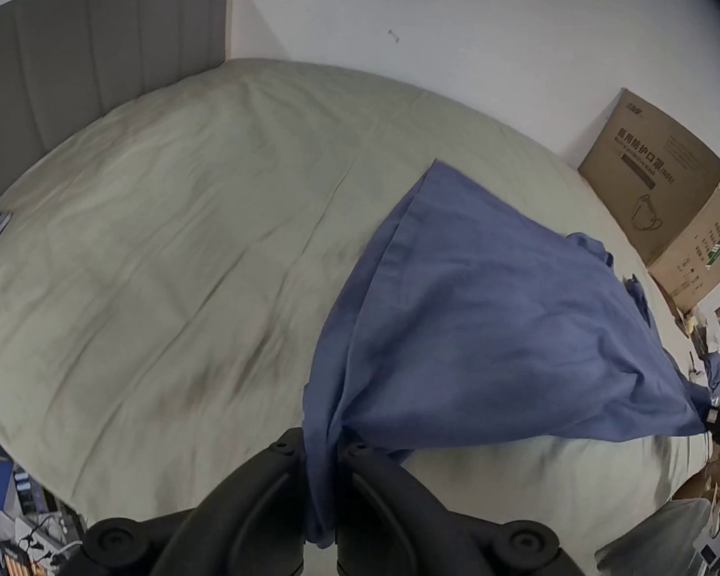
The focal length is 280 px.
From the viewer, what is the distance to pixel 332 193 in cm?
26.9

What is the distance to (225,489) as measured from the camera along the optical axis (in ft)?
0.177

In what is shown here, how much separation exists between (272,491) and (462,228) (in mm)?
282

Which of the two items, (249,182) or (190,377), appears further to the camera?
(249,182)

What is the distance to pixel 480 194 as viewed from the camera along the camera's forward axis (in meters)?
0.344

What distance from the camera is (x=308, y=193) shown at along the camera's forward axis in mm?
261

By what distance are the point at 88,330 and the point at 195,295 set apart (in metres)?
0.084

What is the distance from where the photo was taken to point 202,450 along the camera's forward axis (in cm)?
11.1

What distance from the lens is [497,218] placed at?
31.4 cm

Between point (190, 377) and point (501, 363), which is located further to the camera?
point (501, 363)

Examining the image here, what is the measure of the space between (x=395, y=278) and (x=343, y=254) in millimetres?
45

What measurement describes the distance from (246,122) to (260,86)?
0.244 m

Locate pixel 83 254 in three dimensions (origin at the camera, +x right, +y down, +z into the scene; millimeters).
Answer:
(-229, -35, 155)

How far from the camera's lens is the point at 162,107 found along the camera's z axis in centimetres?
35.9

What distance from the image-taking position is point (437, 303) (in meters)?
0.210

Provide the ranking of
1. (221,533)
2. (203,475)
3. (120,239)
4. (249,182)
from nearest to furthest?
(221,533), (203,475), (120,239), (249,182)

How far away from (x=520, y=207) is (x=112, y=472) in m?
0.532

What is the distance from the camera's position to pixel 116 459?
89mm

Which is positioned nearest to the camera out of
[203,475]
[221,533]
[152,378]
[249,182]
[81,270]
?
[221,533]

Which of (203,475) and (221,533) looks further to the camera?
(203,475)

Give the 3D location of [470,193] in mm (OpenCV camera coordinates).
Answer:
(145, -123, 336)

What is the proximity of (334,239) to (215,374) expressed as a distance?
141mm

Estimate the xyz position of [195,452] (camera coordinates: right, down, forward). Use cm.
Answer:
(-8.3, 8.5, 10.9)
